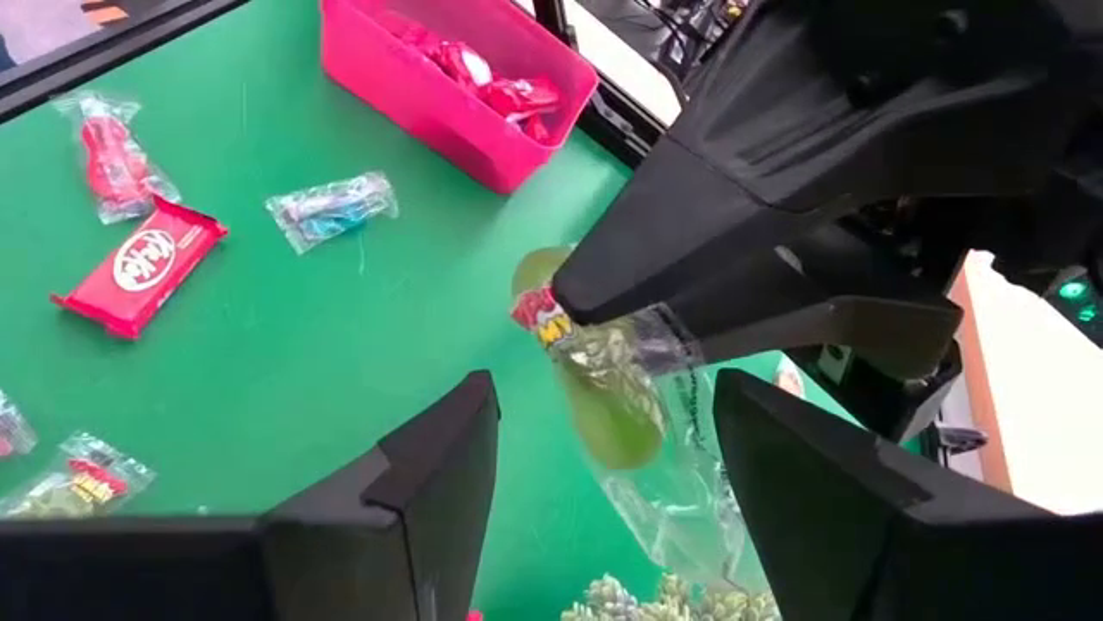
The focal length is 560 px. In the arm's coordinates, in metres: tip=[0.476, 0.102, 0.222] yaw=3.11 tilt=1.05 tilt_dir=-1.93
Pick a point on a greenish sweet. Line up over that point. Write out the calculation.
Greenish sweet: at (607, 397)
Spot straight below the gripper: (603, 404)
Gap right in the picture: about -0.009 m
Gap up in the picture: about -0.005 m
Picture right, in the arm's axes = (cos(yaw), sin(yaw)) = (cos(3.11), sin(3.11)) = (-1.000, 0.032)
Picture up, in the arm's axes = (-sin(yaw), cos(yaw)) = (-0.032, -1.000)
Move = gap right * picture right + gap up * picture up = -0.009 * (-1.000, 0.032) + (-0.005) * (-0.032, -1.000) = (0.009, 0.005) m
Goal = tip + move = (0.476, 0.102) + (0.009, 0.005) = (0.485, 0.107) m
Length of the move = sqrt(0.009^2 + 0.005^2) = 0.010 m
Lined up already (within 0.02 m)? 0.010 < 0.02, so yes
